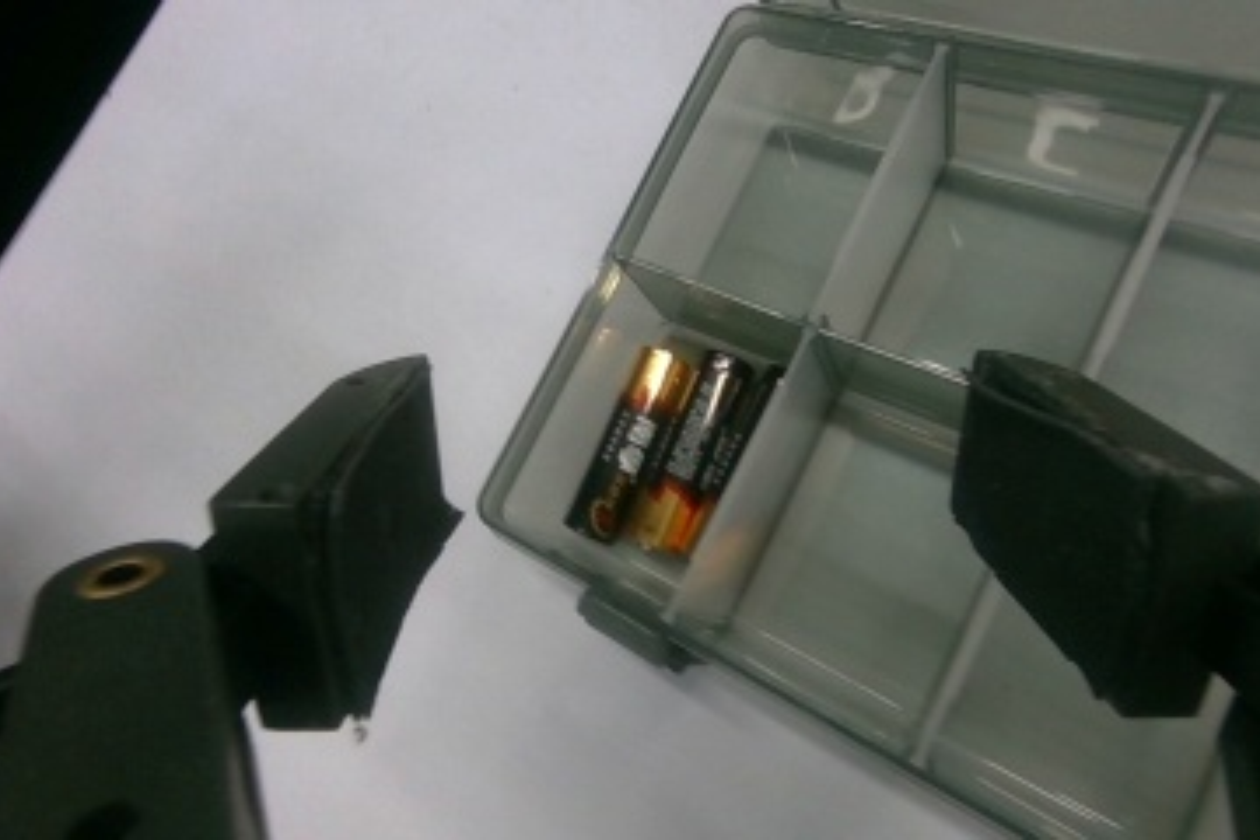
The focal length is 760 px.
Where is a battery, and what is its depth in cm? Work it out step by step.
Pixel: (652, 400)
Edge pixels: (592, 538), (673, 356)
Span in the image = sqrt((673 - 592)^2 + (538 - 356)^2) = 199 px
Actual span ≈ 4.8 cm
Distance from the camera = focal length * actual span / span in the image = 760 * 4.8 / 199 = 18.3 cm
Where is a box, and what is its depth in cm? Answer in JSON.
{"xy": [936, 190], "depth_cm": 18.7}
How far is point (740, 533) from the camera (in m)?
0.157
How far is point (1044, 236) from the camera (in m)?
0.176
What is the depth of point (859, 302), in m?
0.171
